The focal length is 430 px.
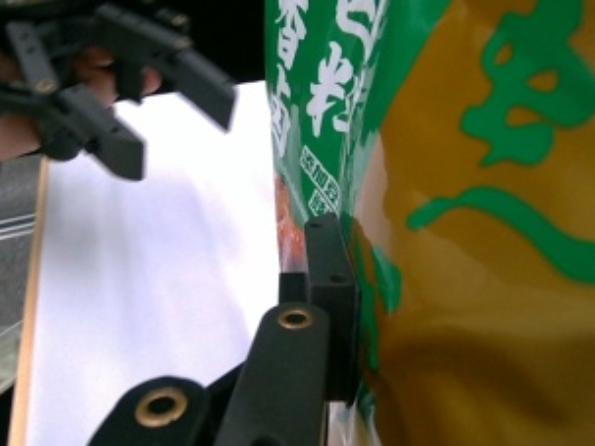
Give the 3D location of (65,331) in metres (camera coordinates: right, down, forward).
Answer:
(-0.144, 0.067, 0.266)

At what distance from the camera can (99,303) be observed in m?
0.281

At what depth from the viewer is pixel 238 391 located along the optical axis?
58 mm

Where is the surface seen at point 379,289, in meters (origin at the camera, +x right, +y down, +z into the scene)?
(0.015, 0.012, 0.076)

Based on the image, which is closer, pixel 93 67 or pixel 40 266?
pixel 93 67

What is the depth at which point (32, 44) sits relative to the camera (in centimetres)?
18.4

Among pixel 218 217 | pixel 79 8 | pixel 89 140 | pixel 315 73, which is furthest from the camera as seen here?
pixel 218 217

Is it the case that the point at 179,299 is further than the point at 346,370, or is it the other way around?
the point at 179,299

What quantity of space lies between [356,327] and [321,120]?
0.057 meters

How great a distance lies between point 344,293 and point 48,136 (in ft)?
0.787

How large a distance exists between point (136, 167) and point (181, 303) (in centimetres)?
12.6

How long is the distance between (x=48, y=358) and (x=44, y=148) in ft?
0.415

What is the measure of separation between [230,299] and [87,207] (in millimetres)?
151

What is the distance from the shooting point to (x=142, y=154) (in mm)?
177

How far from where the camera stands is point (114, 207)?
0.344 m

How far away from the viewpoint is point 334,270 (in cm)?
8.5

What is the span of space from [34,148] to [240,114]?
21.9cm

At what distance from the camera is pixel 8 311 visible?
1052 millimetres

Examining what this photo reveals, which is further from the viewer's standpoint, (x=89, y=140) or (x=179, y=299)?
(x=179, y=299)

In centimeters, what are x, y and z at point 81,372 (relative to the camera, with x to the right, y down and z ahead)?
(-12.5, 8.6, 24.8)

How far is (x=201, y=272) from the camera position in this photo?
0.982 feet

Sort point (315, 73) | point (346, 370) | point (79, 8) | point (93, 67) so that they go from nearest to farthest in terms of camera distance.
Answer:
point (346, 370), point (315, 73), point (79, 8), point (93, 67)

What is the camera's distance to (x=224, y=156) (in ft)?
1.292
